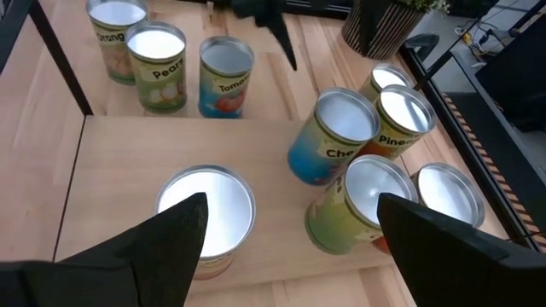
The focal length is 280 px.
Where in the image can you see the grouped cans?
(350, 162)

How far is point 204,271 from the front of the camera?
0.718 ft

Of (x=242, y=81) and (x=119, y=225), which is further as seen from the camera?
(x=242, y=81)

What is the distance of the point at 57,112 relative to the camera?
1.156 ft

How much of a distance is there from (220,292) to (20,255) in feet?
0.642

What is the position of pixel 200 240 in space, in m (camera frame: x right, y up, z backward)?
(-0.025, -0.030, -0.096)

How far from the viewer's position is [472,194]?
258 mm

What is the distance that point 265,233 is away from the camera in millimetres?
294

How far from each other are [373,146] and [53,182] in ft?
1.193

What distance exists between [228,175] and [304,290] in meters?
0.182

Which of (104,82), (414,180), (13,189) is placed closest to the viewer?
(414,180)

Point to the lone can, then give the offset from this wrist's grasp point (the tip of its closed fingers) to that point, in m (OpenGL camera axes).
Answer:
[229, 211], offset (-0.041, -0.022, -0.088)

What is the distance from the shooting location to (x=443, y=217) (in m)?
0.081

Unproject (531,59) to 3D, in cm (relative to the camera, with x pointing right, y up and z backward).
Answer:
(175.3, 64.9, -185.4)

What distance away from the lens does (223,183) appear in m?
0.207

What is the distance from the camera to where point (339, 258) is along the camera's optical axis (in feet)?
0.977

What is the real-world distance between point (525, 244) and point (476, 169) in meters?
0.125

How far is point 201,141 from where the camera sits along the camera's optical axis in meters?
0.333

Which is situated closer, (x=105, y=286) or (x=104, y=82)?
(x=105, y=286)
